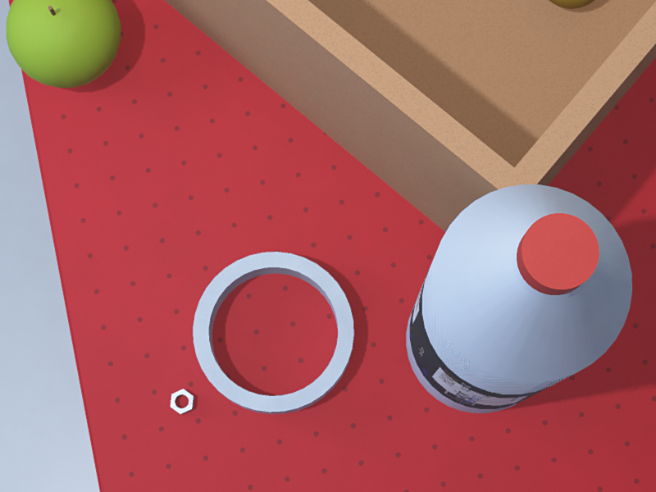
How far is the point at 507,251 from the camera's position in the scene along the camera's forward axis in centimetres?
57.7

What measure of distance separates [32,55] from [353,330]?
24.7 centimetres

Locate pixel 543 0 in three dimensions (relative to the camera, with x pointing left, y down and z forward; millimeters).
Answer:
(-135, -154, 889)

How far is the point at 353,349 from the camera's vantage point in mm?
854

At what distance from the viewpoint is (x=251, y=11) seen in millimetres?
757

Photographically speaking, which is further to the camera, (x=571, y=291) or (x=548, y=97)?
(x=548, y=97)

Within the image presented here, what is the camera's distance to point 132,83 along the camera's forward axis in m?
0.883

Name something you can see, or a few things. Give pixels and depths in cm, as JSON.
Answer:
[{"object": "bottle", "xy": [517, 298], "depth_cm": 57.7}]

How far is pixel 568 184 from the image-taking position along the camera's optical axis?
2.858 ft

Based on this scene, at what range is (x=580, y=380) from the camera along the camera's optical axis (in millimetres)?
850

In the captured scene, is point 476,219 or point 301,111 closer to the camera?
point 476,219

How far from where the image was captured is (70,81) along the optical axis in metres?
0.845

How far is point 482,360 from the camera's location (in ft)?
2.020

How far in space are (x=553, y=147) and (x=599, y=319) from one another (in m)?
0.129

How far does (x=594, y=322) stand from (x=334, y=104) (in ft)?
0.827

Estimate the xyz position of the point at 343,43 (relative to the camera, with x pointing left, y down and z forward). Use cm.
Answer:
(-0.8, -10.2, 71.0)

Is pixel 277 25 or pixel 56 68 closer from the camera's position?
pixel 277 25

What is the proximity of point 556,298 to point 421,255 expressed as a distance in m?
0.299
